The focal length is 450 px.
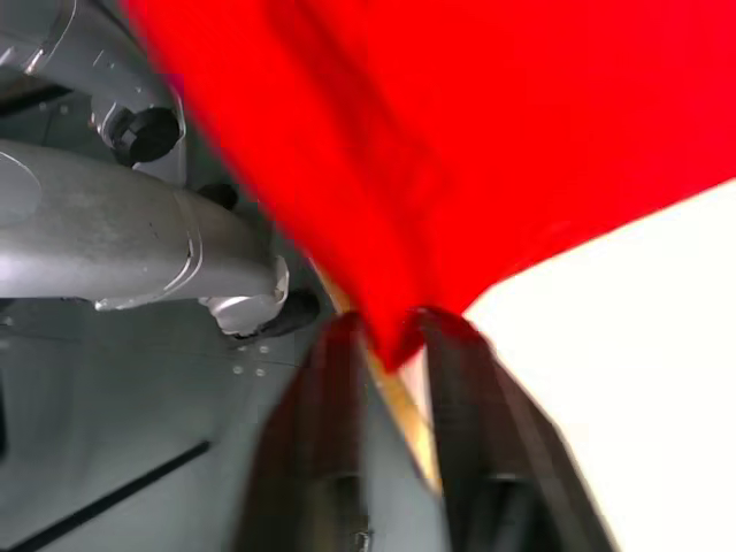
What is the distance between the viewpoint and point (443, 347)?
0.082 m

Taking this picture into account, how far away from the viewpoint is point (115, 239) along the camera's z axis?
0.906 ft

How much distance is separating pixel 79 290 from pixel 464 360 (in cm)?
27.4

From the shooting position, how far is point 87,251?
0.263 meters

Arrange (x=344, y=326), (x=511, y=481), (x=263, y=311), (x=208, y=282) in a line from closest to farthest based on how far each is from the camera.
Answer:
(x=511, y=481) < (x=344, y=326) < (x=208, y=282) < (x=263, y=311)

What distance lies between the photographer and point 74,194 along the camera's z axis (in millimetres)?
261

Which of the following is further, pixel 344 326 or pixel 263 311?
pixel 263 311

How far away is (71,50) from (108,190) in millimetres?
213

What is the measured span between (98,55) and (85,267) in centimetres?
27.3

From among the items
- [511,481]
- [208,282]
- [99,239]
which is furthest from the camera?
[208,282]

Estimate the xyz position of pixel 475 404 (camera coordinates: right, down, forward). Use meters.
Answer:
(0.017, 0.020, 0.071)

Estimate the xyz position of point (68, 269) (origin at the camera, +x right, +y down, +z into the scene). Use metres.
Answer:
(-0.170, -0.003, 0.257)

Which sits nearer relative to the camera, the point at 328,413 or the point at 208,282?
the point at 328,413

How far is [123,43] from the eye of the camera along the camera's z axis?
0.445 meters

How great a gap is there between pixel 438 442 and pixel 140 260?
0.275 m

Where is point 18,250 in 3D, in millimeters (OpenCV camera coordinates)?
(-180, -13, 233)

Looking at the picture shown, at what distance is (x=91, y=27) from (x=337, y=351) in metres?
0.474

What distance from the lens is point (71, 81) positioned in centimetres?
42.9

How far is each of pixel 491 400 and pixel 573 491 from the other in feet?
0.054

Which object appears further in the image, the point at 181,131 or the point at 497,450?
the point at 181,131

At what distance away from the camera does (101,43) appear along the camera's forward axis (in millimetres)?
422

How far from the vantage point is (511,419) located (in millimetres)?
69

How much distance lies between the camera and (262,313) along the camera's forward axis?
0.522m
